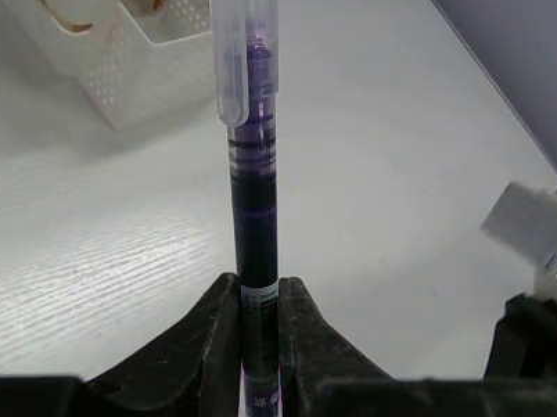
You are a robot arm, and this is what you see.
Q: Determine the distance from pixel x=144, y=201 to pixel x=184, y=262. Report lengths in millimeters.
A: Roughly 57 millimeters.
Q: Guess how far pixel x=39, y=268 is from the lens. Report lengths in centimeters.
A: Roughly 35.7 centimeters from the viewpoint.
